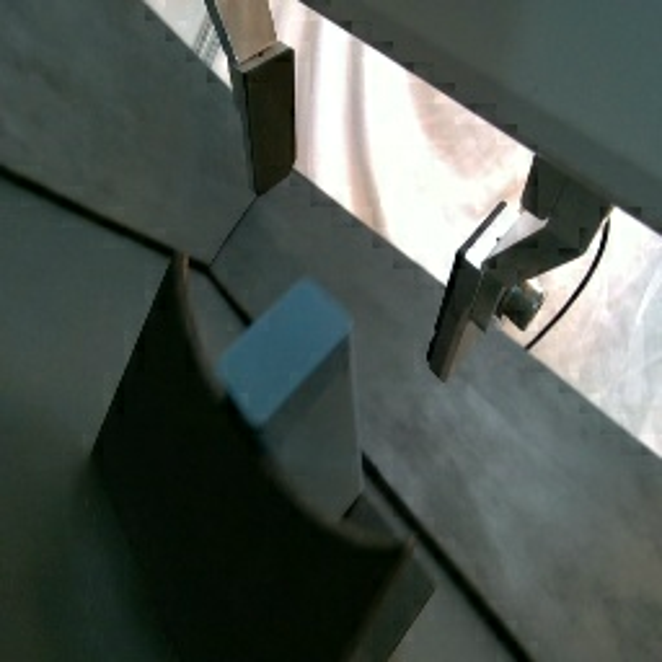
At what distance from the camera does the spot at pixel (x=515, y=433) appear?
360 millimetres
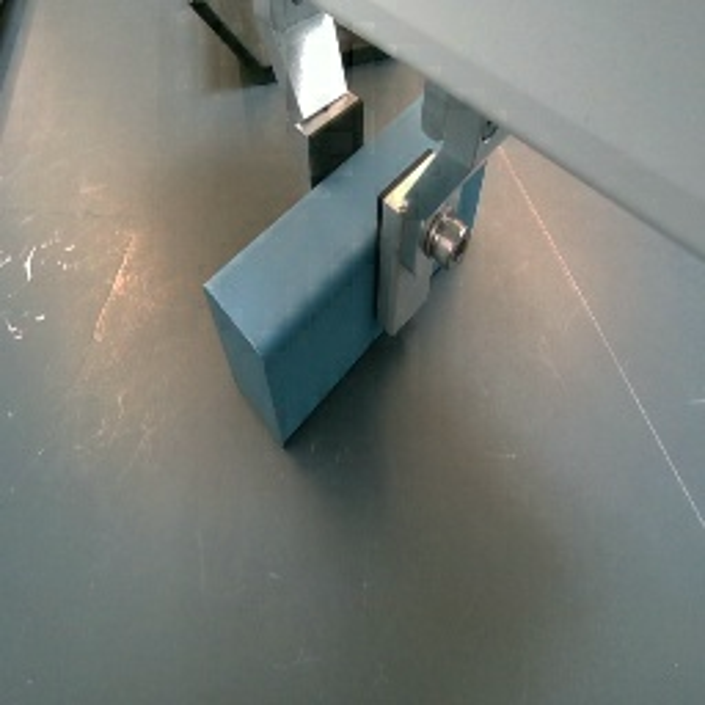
At what distance from the camera does the spot at pixel (x=508, y=439) appear?
135 millimetres
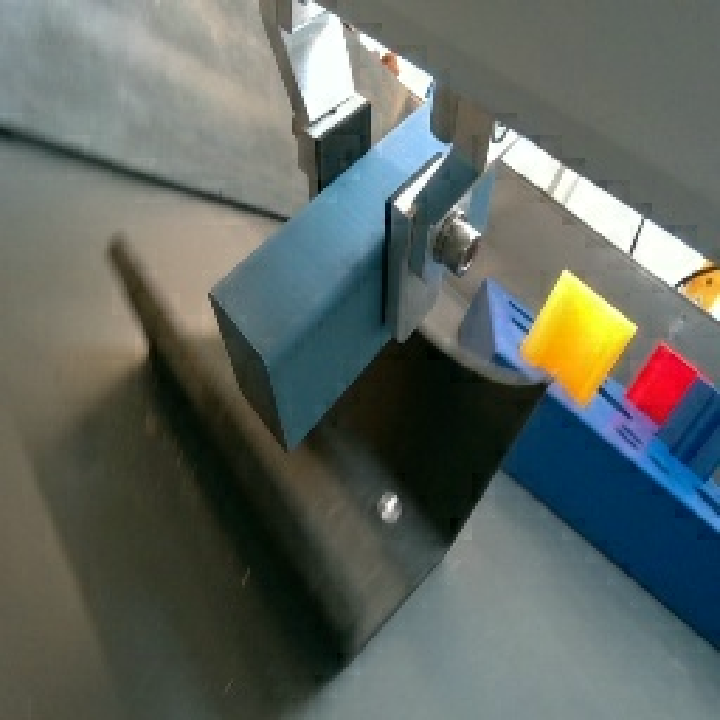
At what distance from the camera does the spot at pixel (x=184, y=279) appear?
235 millimetres
